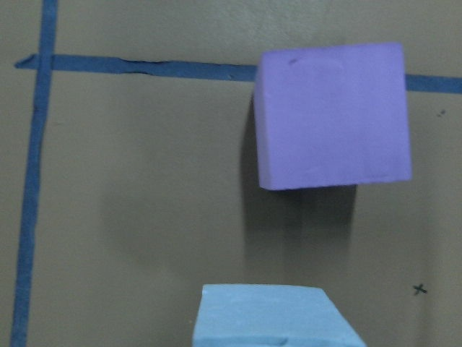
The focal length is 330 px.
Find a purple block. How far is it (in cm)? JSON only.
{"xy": [330, 110], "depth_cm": 14.5}
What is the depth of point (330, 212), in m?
0.207
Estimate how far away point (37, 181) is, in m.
0.202
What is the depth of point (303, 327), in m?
0.113
